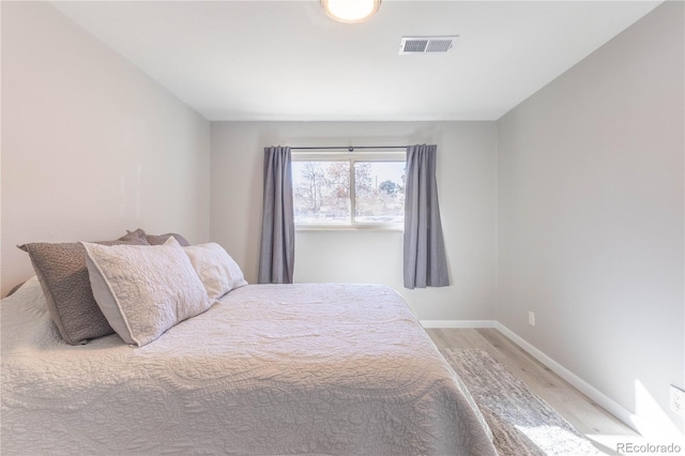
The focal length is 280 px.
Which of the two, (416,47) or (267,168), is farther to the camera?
(267,168)

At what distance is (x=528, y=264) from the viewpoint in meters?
2.65

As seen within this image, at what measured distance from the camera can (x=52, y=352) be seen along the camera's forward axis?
992 millimetres

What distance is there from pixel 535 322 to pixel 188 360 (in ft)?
9.12

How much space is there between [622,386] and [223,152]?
3.81 metres

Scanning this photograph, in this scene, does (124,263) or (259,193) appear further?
(259,193)

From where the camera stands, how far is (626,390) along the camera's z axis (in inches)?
65.8

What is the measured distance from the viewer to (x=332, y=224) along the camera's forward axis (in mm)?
3221

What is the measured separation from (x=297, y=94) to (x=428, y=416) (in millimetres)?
2502

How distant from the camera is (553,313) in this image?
2303 millimetres

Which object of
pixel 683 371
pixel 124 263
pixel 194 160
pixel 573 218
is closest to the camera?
pixel 124 263

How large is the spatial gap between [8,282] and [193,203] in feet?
5.36

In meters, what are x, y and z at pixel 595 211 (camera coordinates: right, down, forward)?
(1.70, -0.11, 1.90)

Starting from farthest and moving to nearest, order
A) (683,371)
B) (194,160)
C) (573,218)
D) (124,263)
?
(194,160), (573,218), (683,371), (124,263)

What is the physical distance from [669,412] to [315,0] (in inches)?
110

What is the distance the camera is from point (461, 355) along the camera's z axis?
8.13 ft

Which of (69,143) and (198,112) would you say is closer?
(69,143)

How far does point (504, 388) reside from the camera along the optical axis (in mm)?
1997

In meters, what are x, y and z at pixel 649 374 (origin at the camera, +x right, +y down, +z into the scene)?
(1.68, 0.80, 1.55)

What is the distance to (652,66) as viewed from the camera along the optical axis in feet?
5.01

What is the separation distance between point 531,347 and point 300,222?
8.42 feet

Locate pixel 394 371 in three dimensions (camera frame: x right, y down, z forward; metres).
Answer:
(0.17, 0.47, 0.92)

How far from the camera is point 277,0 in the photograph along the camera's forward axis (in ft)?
4.74
